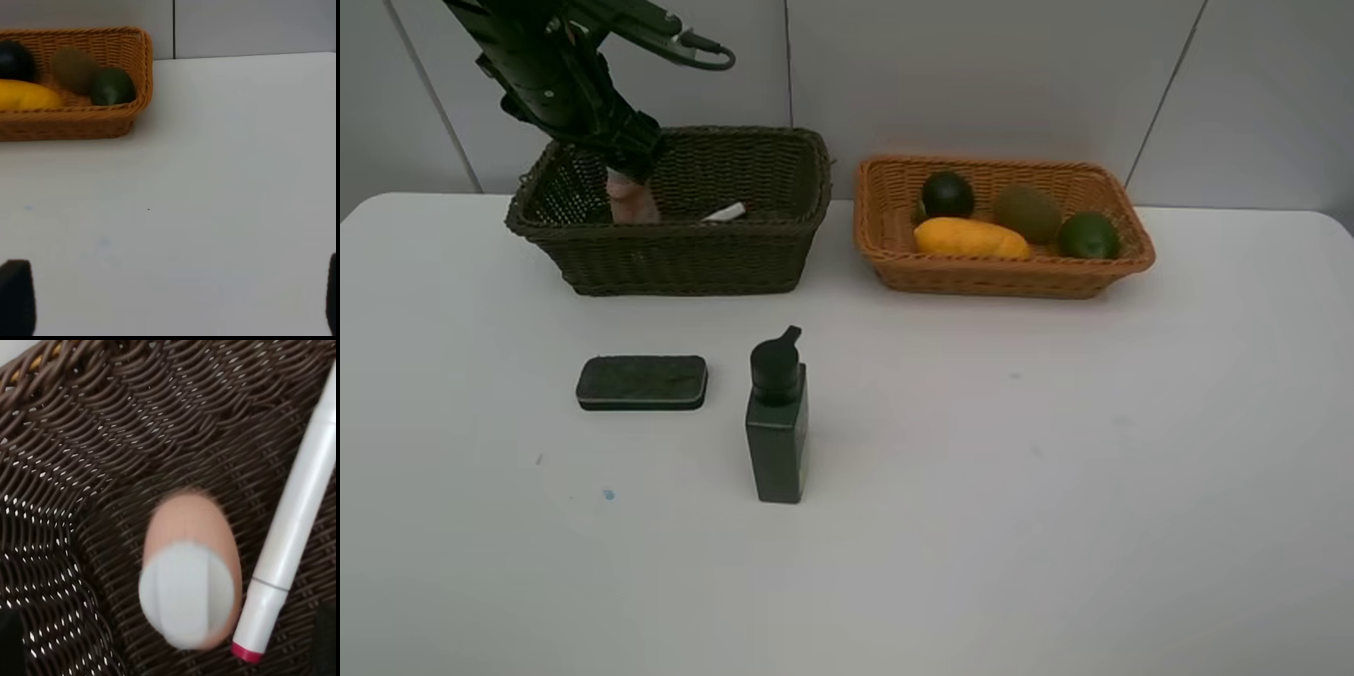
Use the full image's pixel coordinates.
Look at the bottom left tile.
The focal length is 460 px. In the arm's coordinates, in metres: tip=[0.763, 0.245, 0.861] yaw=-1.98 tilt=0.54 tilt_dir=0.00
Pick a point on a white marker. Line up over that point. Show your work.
White marker: pixel (301, 502)
Where the gripper would land: (213, 585)
Gap right in the image ≈ 0.044 m
Gap up in the image ≈ 0.040 m
Image right, in the arm's axes = (cos(yaw), sin(yaw)) = (cos(-1.98), sin(-1.98)) = (-0.398, -0.917)
Image up, in the arm's axes = (-sin(yaw), cos(yaw)) = (0.917, -0.398)
Move = gap right · image right + gap up · image up = 0.044 · (-0.398, -0.917) + 0.040 · (0.917, -0.398) = (0.019, -0.056) m
New position = tip + move = (0.763, 0.245) + (0.019, -0.056) = (0.782, 0.189) m
Distance to move = √(0.019² + (-0.056)²) = 0.059 m
Lined up before moving (within 0.02 m)? 0.059 ≥ 0.02, so no
